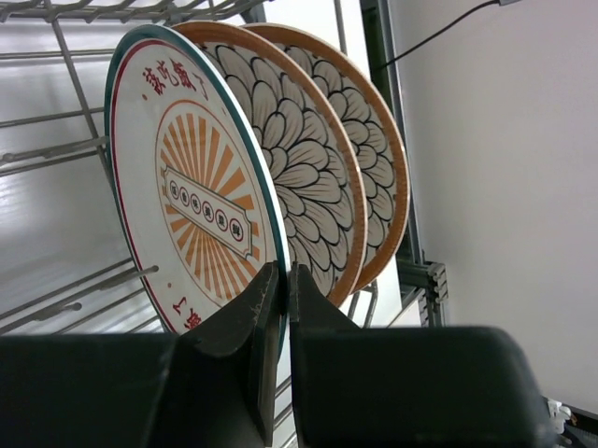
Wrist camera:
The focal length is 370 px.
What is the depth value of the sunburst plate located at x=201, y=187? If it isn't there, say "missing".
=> 18.9 cm
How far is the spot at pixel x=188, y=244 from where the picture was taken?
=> 21.7 cm
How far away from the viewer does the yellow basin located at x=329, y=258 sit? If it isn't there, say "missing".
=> missing
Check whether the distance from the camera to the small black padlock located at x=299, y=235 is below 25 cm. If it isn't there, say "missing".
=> missing
